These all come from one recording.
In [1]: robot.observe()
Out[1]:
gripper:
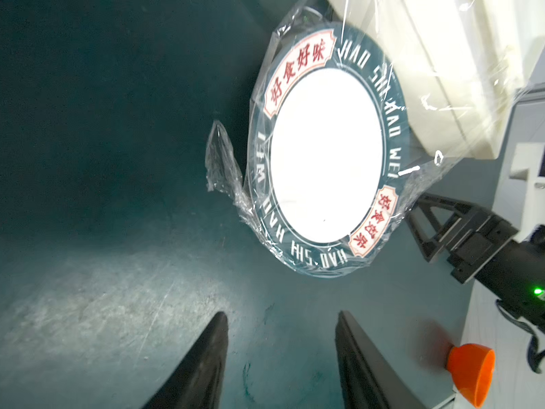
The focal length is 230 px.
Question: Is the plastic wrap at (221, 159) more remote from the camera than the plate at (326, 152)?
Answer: No.

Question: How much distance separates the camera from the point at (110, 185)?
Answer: I'd estimate 13.0 centimeters.

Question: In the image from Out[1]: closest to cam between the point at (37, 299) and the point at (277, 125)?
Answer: That's the point at (37, 299).

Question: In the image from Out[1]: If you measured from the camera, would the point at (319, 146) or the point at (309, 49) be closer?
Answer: I'd say the point at (309, 49).

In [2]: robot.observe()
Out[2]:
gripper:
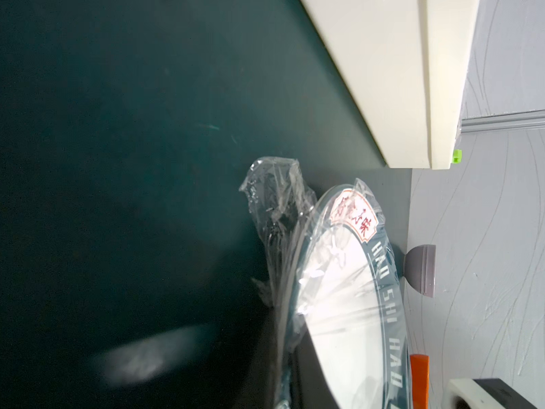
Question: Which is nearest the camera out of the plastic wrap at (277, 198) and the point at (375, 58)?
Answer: The plastic wrap at (277, 198) is in front.

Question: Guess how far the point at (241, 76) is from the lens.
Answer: That's 8.3 centimeters.

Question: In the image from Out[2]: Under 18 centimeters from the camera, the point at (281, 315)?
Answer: Yes.

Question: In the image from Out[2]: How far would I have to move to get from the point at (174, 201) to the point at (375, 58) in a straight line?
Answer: ~13.8 centimeters

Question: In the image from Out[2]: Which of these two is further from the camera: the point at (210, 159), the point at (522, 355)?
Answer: I think the point at (522, 355).

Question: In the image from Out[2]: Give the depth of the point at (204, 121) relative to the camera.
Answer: The depth is 7.2 centimeters.

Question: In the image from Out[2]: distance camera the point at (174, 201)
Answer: That's 6.6 centimeters.

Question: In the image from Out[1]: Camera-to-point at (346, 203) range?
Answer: Looks like 22.1 centimeters.

